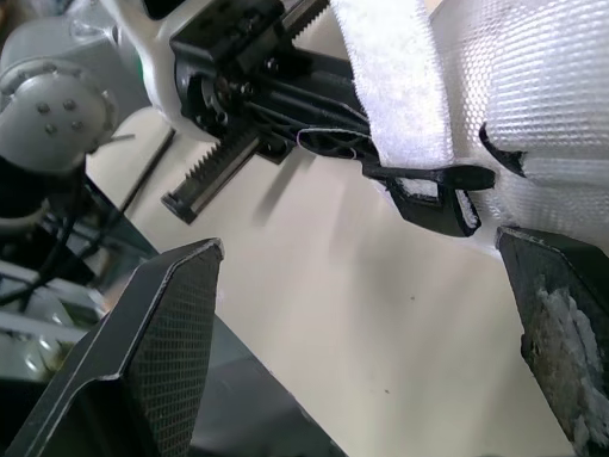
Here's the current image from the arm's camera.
Is the surface at x=165, y=372 less than 10 centimeters from the camera?
Yep
At what distance from the camera does the surface at x=497, y=246 appear in centimetres?
11.2
please estimate depth for the surface at x=468, y=357
(in centimetres)
13.3
